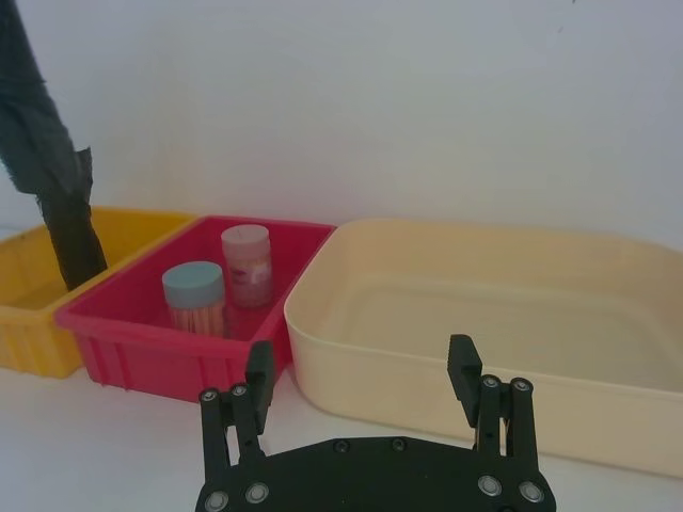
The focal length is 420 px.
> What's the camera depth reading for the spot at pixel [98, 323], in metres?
It's 0.315m away.
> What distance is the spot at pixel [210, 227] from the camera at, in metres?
Maybe 0.513m.
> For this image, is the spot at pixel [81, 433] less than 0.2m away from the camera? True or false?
False.
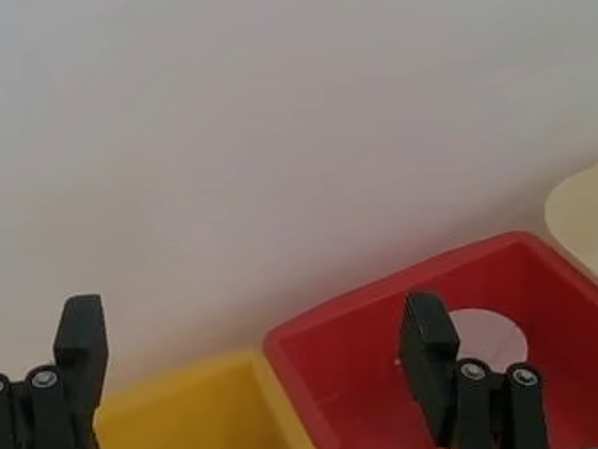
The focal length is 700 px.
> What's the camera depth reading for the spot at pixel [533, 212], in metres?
It's 0.509m away.
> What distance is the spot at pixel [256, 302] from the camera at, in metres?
Maybe 0.440m.
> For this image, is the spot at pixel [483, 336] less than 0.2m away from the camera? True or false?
False.
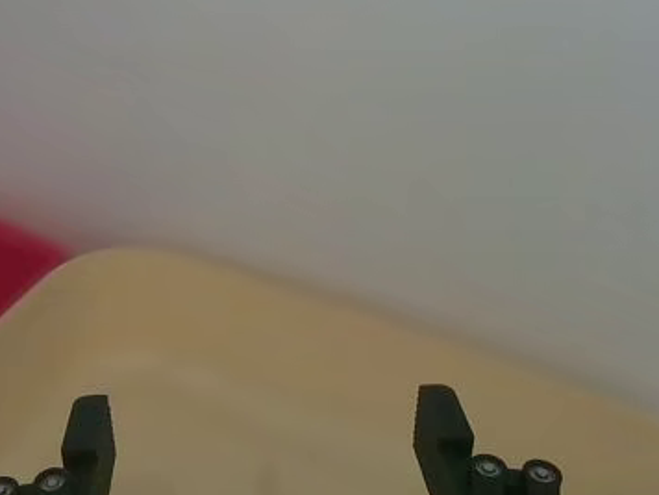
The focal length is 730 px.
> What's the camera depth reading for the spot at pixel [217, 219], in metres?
It's 0.424m away.
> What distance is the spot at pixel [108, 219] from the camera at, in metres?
Maybe 0.443m.
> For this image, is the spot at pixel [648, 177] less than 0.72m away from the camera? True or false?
True.
